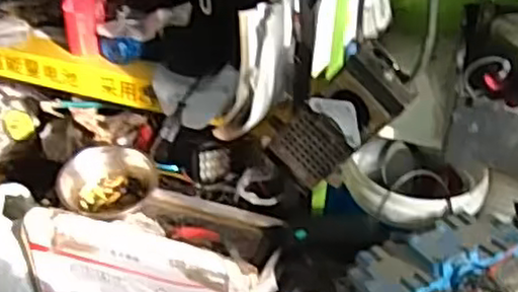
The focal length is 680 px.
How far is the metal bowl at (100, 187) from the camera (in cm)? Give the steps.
Endpoints: (56, 182), (157, 182)
Physical size ≈ 18.2 cm
Size in the image = 157 - 56 = 101 px
Distance = focal length · physical size / size in the image = 680 · 18.2 / 101 = 122.5 cm
